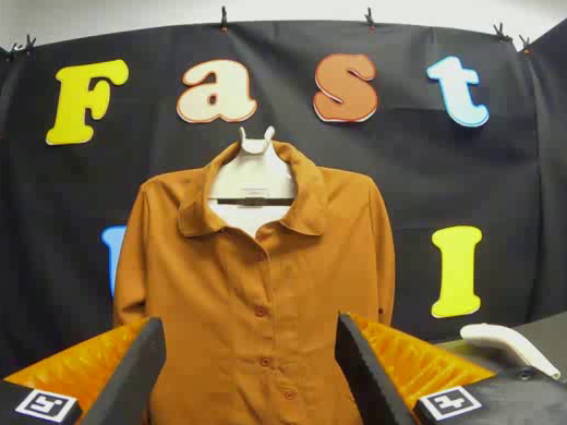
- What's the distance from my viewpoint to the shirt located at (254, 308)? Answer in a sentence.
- Measured from the camera, the shirt located at (254, 308) is 52.2cm away.
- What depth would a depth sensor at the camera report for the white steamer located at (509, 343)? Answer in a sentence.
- Seen from the camera, the white steamer located at (509, 343) lies at a depth of 46.9cm.
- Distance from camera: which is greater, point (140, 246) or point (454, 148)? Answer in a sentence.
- When point (140, 246) and point (454, 148) are compared by camera distance, the farther is point (454, 148).
